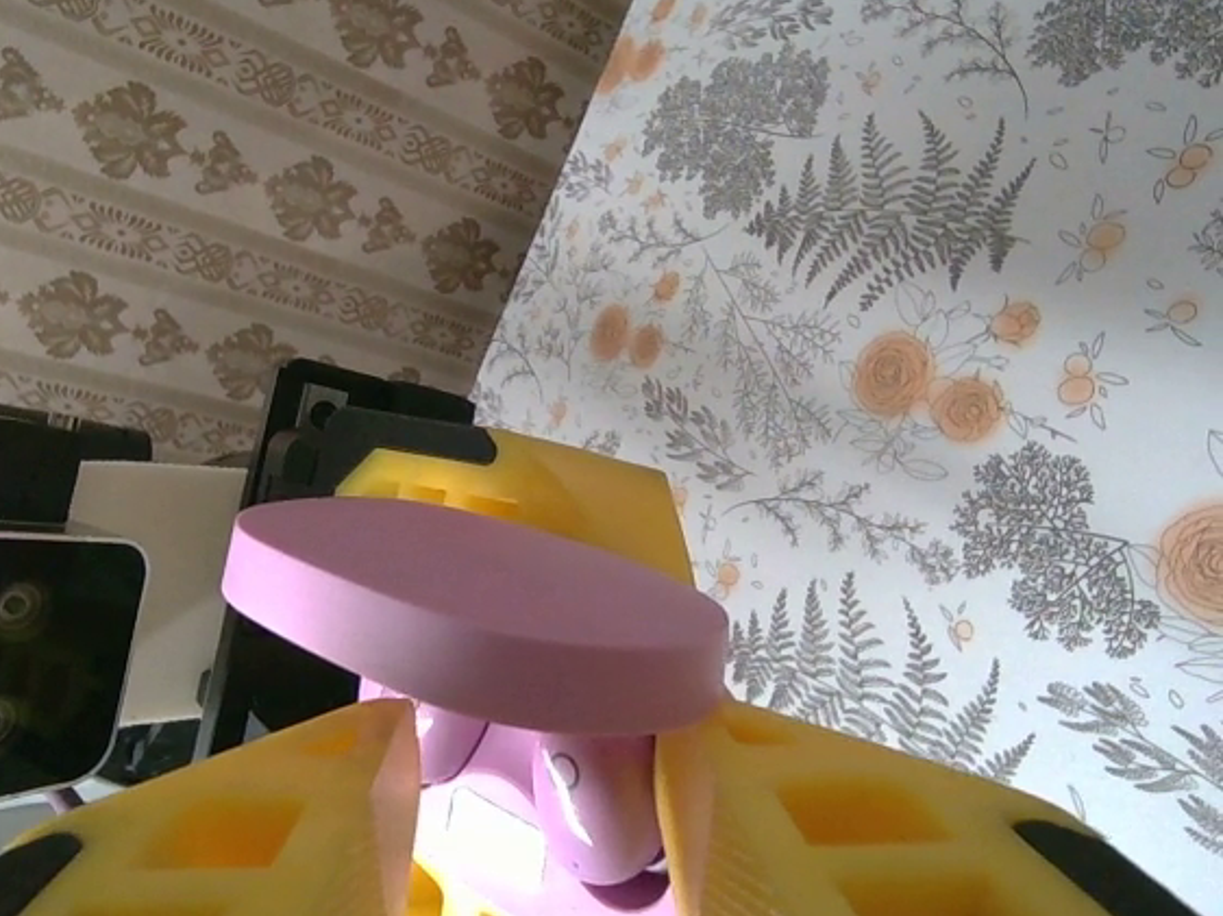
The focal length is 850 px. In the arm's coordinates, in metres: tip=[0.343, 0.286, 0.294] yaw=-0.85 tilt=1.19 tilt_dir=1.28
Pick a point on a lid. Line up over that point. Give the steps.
Lid: pixel (486, 619)
Going straight down, the gripper lands at: (570, 735)
Offset right in the picture ≈ 0.017 m, ignoring height (the point only appears left of the landing spot because of the viewpoint)
Offset up in the picture ≈ 0.007 m
Picture right, in the arm's axes = (cos(yaw), sin(yaw)) = (cos(-0.85), sin(-0.85)) = (0.660, -0.751)
Picture up, in the arm's axes = (-sin(yaw), cos(yaw)) = (0.751, 0.660)
Move = offset right × picture right + offset up × picture up = 0.017 × (0.660, -0.751) + 0.007 × (0.751, 0.660) = (0.016, -0.008) m
Target = tip + move = (0.343, 0.286) + (0.016, -0.008) = (0.359, 0.278) m
Distance to move = √(0.016² + (-0.008)²) = 0.018 m
Lined up before moving (within 0.02 m)? 0.018 < 0.02, so yes
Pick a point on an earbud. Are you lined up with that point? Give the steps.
Earbud: pixel (603, 827)
Going straight down, the gripper lands at: (570, 735)
Offset right in the picture ≈ -0.001 m
Offset up in the picture ≈ -0.010 m
Picture right, in the arm's axes = (cos(yaw), sin(yaw)) = (cos(-0.85), sin(-0.85)) = (0.660, -0.751)
Picture up, in the arm's axes = (-sin(yaw), cos(yaw)) = (0.751, 0.660)
Move = offset right × picture right + offset up × picture up = -0.001 × (0.660, -0.751) + (-0.010) × (0.751, 0.660) = (-0.008, -0.006) m
Target = tip + move = (0.343, 0.286) + (-0.008, -0.006) = (0.335, 0.280) m
Distance to move = √((-0.008)² + (-0.006)²) = 0.010 m
Lined up (within 0.02 m)? 0.010 < 0.02, so yes
